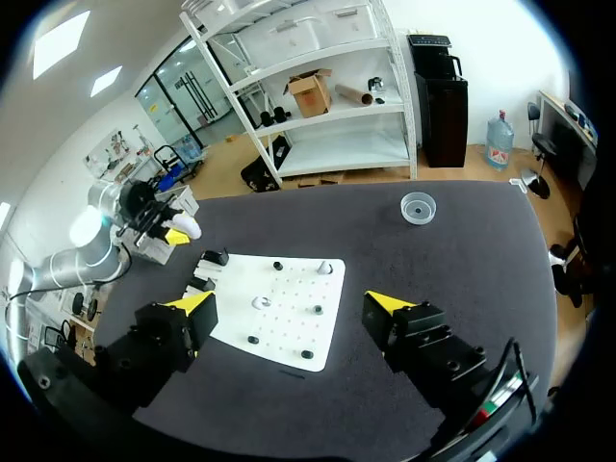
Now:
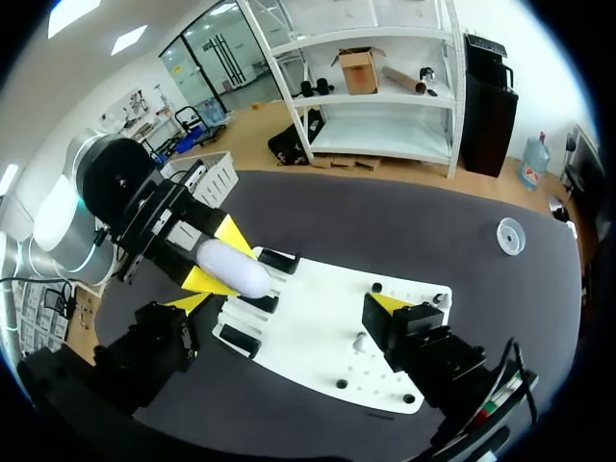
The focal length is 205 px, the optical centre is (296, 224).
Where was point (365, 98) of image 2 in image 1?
[317, 119]
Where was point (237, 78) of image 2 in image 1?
[209, 113]
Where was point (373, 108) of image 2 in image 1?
[334, 125]
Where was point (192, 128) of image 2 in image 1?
[171, 166]
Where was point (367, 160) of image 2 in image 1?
[331, 176]
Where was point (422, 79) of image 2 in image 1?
[370, 90]
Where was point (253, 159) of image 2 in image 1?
[229, 190]
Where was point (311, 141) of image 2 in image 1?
[278, 167]
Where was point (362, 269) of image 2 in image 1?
[273, 255]
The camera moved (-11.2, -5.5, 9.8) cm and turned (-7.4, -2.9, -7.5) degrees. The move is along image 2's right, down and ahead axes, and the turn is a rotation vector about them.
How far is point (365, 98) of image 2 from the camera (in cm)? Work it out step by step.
Same point in image 1: (317, 119)
Lens distortion: too large to triangulate
Estimated depth: about 97.7 cm
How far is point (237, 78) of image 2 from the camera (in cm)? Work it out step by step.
Same point in image 1: (209, 113)
Lens distortion: too large to triangulate
Estimated depth: about 292.2 cm
